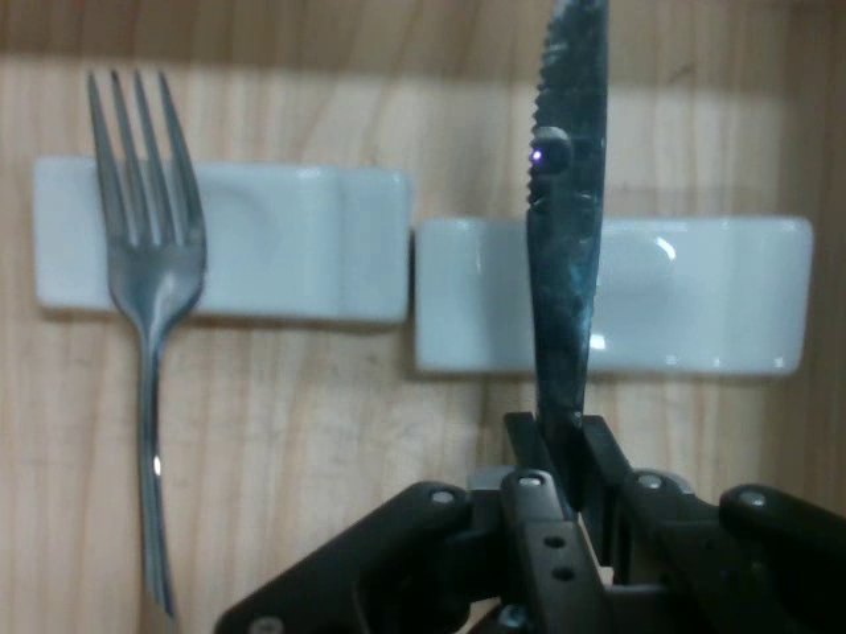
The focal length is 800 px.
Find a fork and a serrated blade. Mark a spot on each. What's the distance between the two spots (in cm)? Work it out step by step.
Fork: at (153, 223), depth: about 23.5 cm
Serrated blade: at (569, 144), depth: about 16.8 cm
Offset in the image plane: about 11.0 cm
Depth offset = 23.5 - 16.8 = 6.7 cm
Distance = sqrt(offset in the image plane^2 + depth offset^2) = sqrt(11.0^2 + 6.7^2) = 12.9 cm
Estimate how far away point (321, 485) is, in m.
0.25
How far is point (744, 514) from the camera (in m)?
0.13
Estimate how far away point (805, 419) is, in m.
0.24
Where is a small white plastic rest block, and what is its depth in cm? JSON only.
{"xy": [307, 241], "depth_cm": 23.5}
